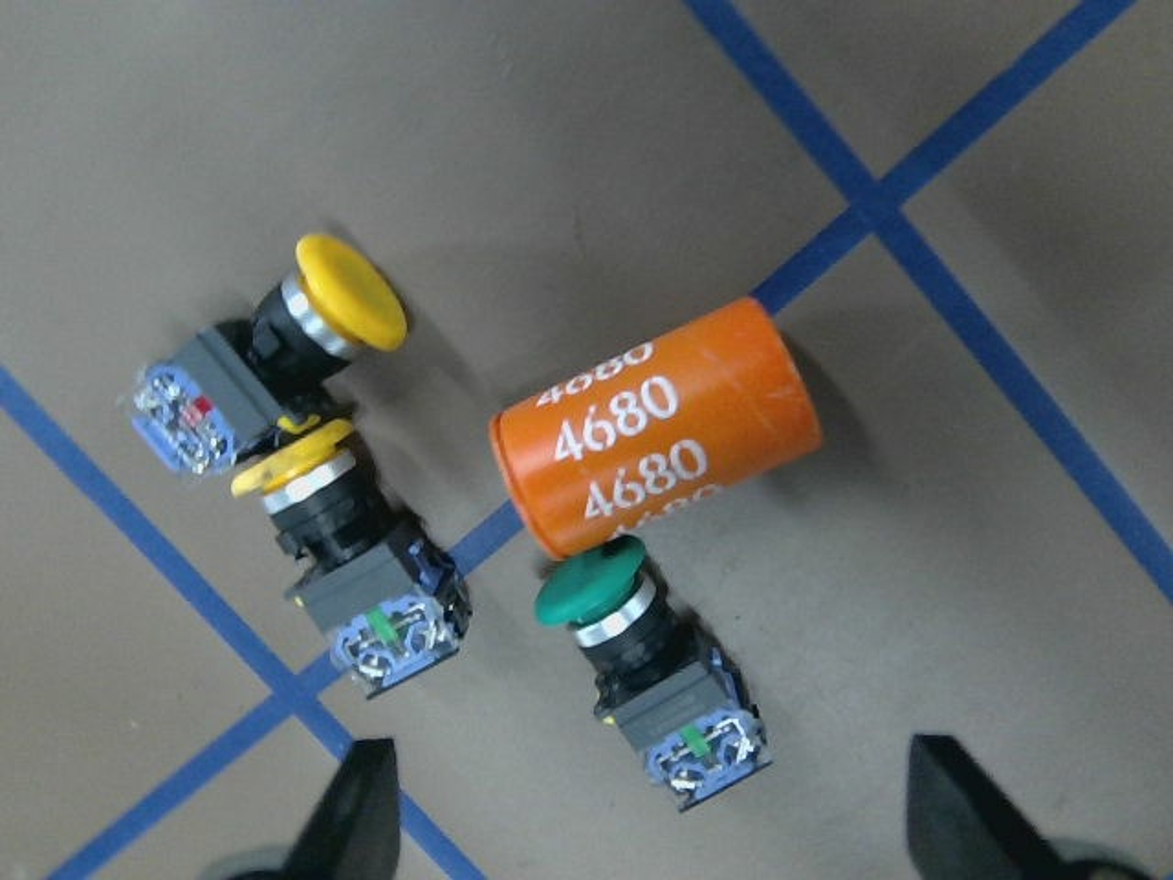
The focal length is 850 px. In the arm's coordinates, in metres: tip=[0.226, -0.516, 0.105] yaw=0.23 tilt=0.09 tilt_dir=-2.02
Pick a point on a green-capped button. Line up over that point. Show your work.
Green-capped button: pixel (592, 582)
Going straight down, the gripper lands at: (651, 588)
Error right in the picture ≈ -0.016 m
Error up in the picture ≈ 0.005 m
Picture right, in the arm's axes = (cos(yaw), sin(yaw)) = (cos(0.23), sin(0.23)) = (0.974, 0.228)
Picture up, in the arm's axes = (-sin(yaw), cos(yaw)) = (-0.228, 0.974)
Move = error right × picture right + error up × picture up = -0.016 × (0.974, 0.228) + 0.005 × (-0.228, 0.974) = (-0.017, 0.001) m
New position = tip + move = (0.226, -0.516) + (-0.017, 0.001) = (0.209, -0.515) m
Length of the move = √((-0.017)² + 0.001²) = 0.017 m
Lined up already (within 0.02 m)? 0.017 < 0.02, so yes
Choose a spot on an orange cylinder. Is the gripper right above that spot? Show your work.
Orange cylinder: pixel (702, 407)
Going straight down, the gripper lands at: (651, 588)
Error right in the picture ≈ 0.013 m
Error up in the picture ≈ 0.055 m
Picture right, in the arm's axes = (cos(yaw), sin(yaw)) = (cos(0.23), sin(0.23)) = (0.974, 0.228)
Picture up, in the arm's axes = (-sin(yaw), cos(yaw)) = (-0.228, 0.974)
Move = error right × picture right + error up × picture up = 0.013 × (0.974, 0.228) + 0.055 × (-0.228, 0.974) = (0.000, 0.057) m
New position = tip + move = (0.226, -0.516) + (0.000, 0.057) = (0.226, -0.459) m
Length of the move = √(0.000² + 0.057²) = 0.057 m
Lined up (within 0.02 m)? 0.057 ≥ 0.02, so no
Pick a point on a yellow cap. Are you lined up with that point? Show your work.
Yellow cap: pixel (349, 292)
Going straight down, the gripper lands at: (651, 588)
Error right in the picture ≈ -0.081 m
Error up in the picture ≈ 0.086 m
Picture right, in the arm's axes = (cos(yaw), sin(yaw)) = (cos(0.23), sin(0.23)) = (0.974, 0.228)
Picture up, in the arm's axes = (-sin(yaw), cos(yaw)) = (-0.228, 0.974)
Move = error right × picture right + error up × picture up = -0.081 × (0.974, 0.228) + 0.086 × (-0.228, 0.974) = (-0.099, 0.065) m
New position = tip + move = (0.226, -0.516) + (-0.099, 0.065) = (0.127, -0.451) m
Length of the move = √((-0.099)² + 0.065²) = 0.118 m
Lined up (within 0.02 m)? 0.118 ≥ 0.02, so no
